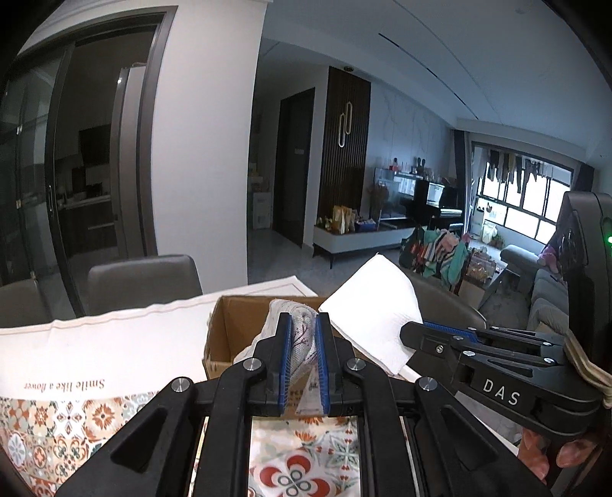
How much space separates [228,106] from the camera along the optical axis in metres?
1.087

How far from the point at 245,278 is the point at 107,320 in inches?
46.00

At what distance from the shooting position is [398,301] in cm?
17.0

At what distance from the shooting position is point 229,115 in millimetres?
1114

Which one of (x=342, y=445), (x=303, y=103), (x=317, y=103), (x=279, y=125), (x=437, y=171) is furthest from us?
(x=437, y=171)

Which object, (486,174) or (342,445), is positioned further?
(486,174)

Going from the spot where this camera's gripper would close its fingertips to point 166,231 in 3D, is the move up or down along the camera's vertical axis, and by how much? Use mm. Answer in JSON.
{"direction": "up", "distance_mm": 203}

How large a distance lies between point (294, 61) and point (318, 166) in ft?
4.413

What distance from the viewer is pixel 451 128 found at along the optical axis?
3363mm

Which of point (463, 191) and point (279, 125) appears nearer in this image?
point (279, 125)

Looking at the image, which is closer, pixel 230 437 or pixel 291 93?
pixel 230 437

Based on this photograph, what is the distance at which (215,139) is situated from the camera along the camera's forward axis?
3.714 feet

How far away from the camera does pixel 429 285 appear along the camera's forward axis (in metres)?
0.498

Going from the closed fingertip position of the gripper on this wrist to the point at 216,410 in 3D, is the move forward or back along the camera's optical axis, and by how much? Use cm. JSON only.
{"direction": "back", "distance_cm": 7.6}

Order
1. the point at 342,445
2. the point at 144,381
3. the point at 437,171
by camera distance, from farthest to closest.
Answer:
the point at 437,171 → the point at 144,381 → the point at 342,445

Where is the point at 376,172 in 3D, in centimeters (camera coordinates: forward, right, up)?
(276.4, 94.0, 111.7)

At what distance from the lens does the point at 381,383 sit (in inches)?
2.68

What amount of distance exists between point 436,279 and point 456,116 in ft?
12.721

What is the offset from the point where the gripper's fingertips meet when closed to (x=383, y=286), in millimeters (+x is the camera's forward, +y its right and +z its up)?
(48, 64, 14)

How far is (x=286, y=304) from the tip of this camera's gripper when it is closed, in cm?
1.4

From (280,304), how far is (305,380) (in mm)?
175

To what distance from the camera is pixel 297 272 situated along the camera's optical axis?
239.9 centimetres

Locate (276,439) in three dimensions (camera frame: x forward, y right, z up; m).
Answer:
(0.274, -0.040, -0.266)

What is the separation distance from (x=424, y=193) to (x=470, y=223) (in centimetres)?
178.6

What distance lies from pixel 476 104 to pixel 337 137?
97.00 inches

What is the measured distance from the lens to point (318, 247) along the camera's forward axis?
272.7cm

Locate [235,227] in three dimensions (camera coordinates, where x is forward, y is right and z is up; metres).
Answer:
(1.418, -0.427, 0.204)
